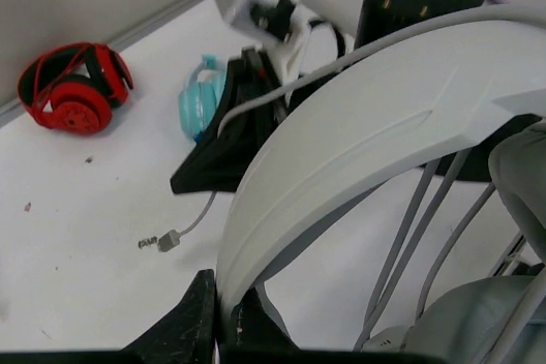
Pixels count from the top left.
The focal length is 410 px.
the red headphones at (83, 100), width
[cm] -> Best guess: 15.7 cm.
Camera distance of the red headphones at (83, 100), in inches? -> It's roughly 22.7 in from the lens.
